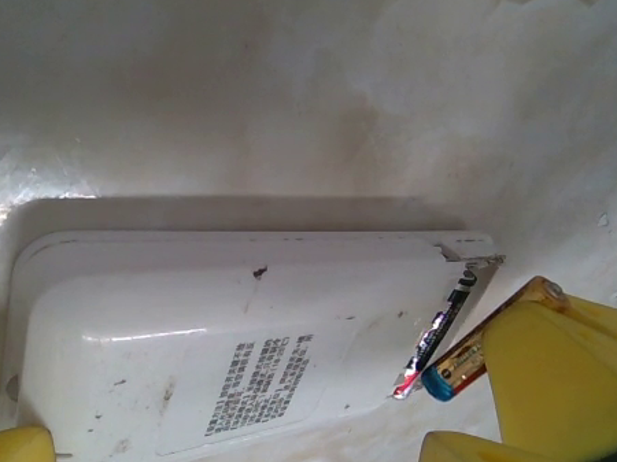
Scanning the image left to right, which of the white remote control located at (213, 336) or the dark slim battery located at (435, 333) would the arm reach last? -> the dark slim battery
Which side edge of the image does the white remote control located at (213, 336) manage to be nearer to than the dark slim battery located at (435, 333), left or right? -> left
